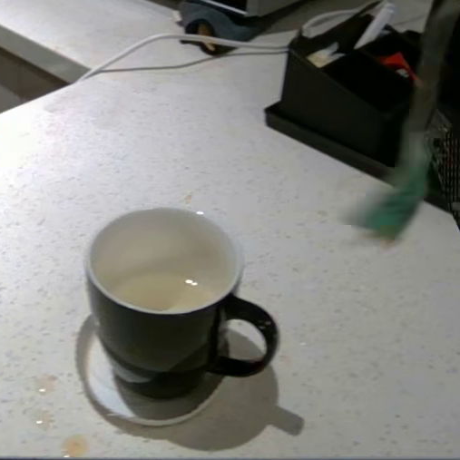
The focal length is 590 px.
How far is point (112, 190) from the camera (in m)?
0.545
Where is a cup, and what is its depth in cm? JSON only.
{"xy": [164, 261], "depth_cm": 38.0}
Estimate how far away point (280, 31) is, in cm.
82.9
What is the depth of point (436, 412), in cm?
36.9
